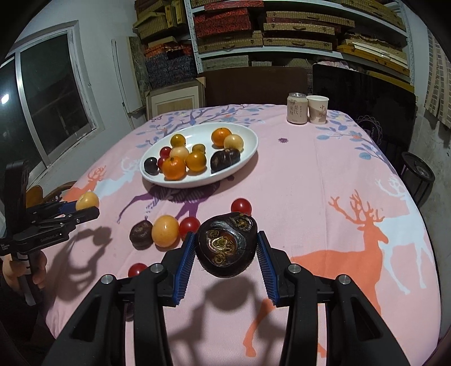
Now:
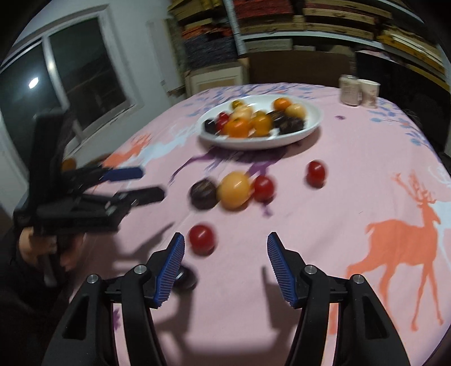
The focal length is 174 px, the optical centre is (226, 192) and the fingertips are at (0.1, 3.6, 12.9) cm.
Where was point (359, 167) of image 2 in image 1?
[291, 195]
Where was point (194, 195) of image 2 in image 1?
[132, 237]
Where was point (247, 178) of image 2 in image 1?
[177, 219]
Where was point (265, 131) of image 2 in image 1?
[200, 166]
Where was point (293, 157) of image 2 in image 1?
[224, 192]
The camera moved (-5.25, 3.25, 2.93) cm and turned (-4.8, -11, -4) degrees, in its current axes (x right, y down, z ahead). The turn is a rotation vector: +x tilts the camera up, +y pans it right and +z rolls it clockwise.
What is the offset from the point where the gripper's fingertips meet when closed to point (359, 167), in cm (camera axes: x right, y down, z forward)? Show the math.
Match in image 1: (291, 195)
Lens distortion: too large to triangulate
Depth by eye ≈ 20.6 cm
Right of the camera ≈ 20.1 cm
Down from the camera ≈ -3.8 cm
From the fingertips = (right, down, depth) - fingertips = (20.1, -3.8, 20.6) - (0.1, 3.6, 12.9) = (20.0, -7.4, 7.7) cm
Between the fingers? no
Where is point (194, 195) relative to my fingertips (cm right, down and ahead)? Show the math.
Match in image 1: (132, 237)
Lens distortion: too large to triangulate
Depth by eye ≈ 21.4 cm
Right of the camera ≈ -4.1 cm
Down from the camera ≈ 0.4 cm
From the fingertips = (right, down, depth) - fingertips = (-4.1, 0.4, 21.4) - (0.1, 3.6, 12.9) = (-4.2, -3.2, 8.5) cm
Between the fingers? no
